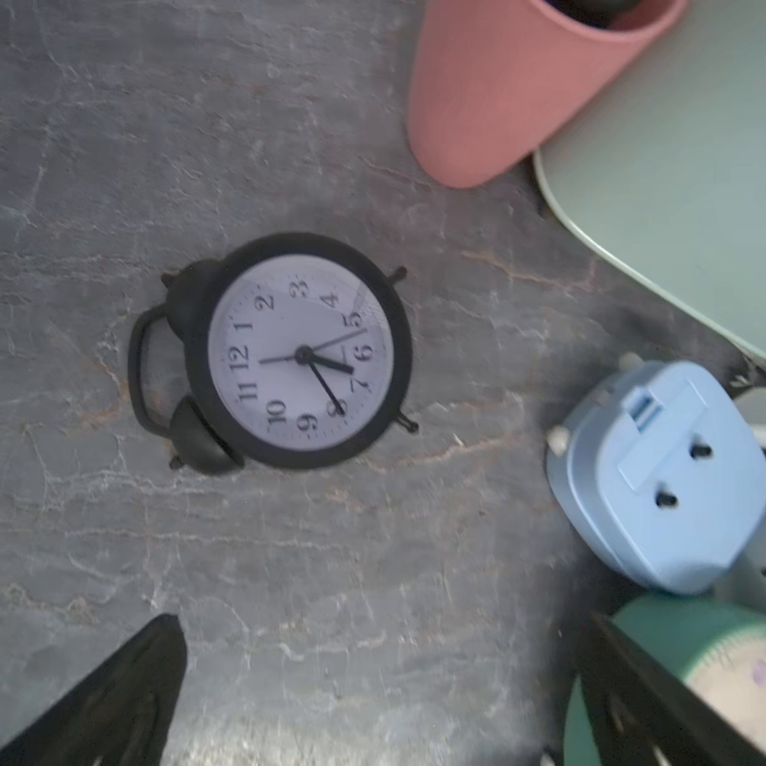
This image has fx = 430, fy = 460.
- How much farther forward along the gripper's pointing direction is the pink cup at (x=496, y=100) than the fingertips in cm? Just the number.
= 12.1
- Lateral offset direction of the pink cup at (x=496, y=100) relative to the TCP: left or right?
= right
- the move, not forward, that aims the claw at the small black twin-bell alarm clock at (x=298, y=352) in cm? Just the number. Use signs: + is right and down.
= (-3.4, -2.1)
- Work out whether, in its camera frame, the gripper shifts up or down to point straight at the pink cup at (x=496, y=100).
= up
- how far ahead of the gripper tips is the small black twin-bell alarm clock at (x=298, y=352) along its axis
Use cm. Just the number.
= 9.9
